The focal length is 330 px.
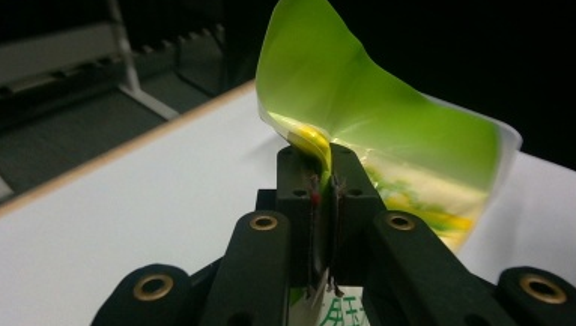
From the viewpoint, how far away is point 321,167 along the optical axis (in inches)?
3.85

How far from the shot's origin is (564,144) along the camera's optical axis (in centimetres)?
60.2

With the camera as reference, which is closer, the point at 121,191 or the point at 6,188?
the point at 121,191

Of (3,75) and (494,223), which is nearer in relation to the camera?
(494,223)

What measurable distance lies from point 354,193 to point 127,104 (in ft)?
6.378

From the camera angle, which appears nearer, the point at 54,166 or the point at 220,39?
the point at 54,166

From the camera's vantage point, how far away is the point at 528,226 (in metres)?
0.372

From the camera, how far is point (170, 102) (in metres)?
1.791

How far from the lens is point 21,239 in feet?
1.052

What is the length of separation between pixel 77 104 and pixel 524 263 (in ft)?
6.628

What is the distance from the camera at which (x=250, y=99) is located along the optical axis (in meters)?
0.561

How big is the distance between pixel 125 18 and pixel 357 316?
237.9 cm

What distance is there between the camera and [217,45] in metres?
2.458

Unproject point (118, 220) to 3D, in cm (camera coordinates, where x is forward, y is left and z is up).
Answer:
(34.7, 18.3, -6.1)

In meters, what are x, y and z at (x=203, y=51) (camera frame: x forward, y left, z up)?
(2.353, 0.611, 0.809)

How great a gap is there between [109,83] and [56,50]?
0.487m

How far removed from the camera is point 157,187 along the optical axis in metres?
0.389
